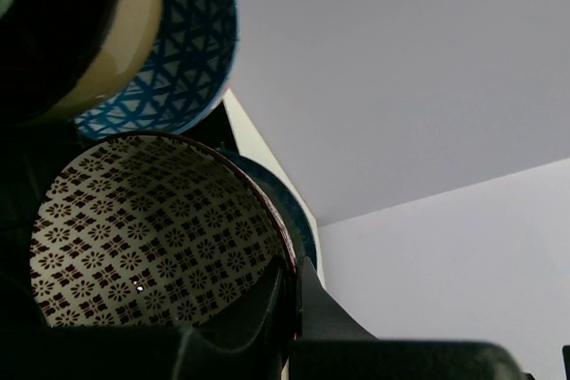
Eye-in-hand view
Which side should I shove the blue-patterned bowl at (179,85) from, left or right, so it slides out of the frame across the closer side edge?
right

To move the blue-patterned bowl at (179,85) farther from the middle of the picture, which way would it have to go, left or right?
left

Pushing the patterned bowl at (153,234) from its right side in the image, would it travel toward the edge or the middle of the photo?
the edge

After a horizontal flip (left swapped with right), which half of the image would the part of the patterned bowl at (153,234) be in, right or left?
right

